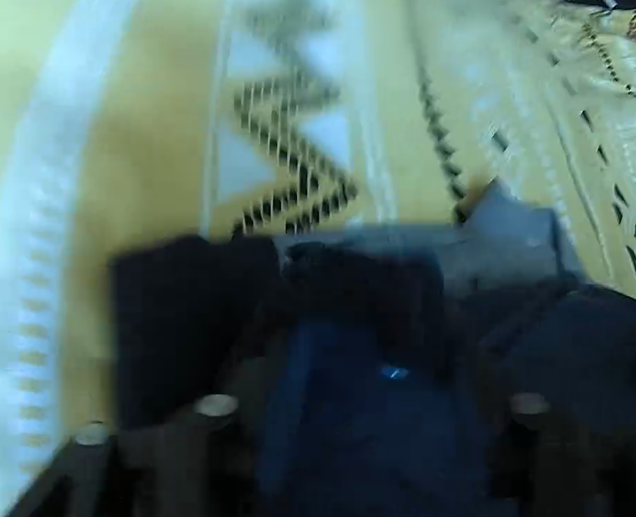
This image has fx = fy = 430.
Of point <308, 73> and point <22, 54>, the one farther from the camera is point <308, 73>.
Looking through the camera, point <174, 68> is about 19 centimeters away.
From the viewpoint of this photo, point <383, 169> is 25 centimeters away.
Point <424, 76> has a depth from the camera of 32 centimeters.
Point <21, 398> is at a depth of 11 centimeters.
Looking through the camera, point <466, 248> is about 25 centimeters away.
